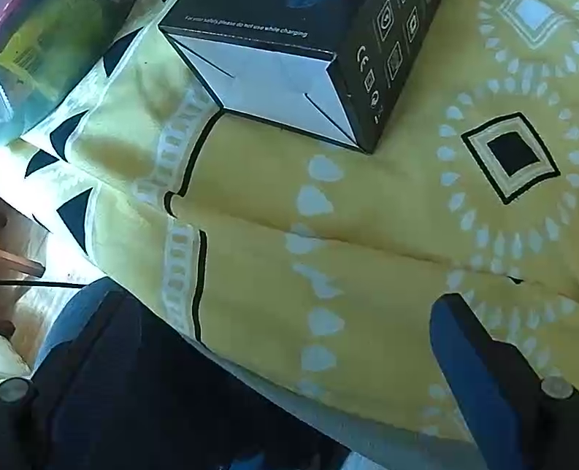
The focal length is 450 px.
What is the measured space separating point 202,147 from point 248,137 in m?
0.026

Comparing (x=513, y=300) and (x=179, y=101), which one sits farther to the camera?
(x=179, y=101)

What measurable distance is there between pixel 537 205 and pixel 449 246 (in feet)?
0.141

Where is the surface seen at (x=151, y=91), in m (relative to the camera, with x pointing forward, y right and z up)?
(0.253, -0.084, 0.086)

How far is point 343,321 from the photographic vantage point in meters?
0.207

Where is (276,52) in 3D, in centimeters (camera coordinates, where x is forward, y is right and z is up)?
(16.4, -0.5, 7.1)

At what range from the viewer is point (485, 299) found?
0.577 feet

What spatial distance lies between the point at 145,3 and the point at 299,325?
0.865 feet

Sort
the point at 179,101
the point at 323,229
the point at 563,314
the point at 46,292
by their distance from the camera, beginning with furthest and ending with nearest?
the point at 46,292
the point at 179,101
the point at 323,229
the point at 563,314

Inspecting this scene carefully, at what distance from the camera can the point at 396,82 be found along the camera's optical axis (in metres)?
0.207

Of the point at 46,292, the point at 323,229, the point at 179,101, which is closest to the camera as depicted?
the point at 323,229

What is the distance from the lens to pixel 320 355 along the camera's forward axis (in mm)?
210

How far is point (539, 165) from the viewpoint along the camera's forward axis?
175mm

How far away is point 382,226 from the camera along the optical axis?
19.7cm

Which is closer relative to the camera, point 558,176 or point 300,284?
point 558,176

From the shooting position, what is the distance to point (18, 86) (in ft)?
0.842

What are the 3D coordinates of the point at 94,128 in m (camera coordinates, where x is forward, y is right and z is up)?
(0.255, -0.122, 0.064)

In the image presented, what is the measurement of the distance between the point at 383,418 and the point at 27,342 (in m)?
1.069

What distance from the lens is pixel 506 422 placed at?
2.79 inches

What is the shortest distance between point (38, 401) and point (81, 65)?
0.277m

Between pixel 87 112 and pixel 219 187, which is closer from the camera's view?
pixel 219 187

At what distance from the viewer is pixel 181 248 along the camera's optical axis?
0.799 feet

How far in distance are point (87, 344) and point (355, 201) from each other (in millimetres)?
143
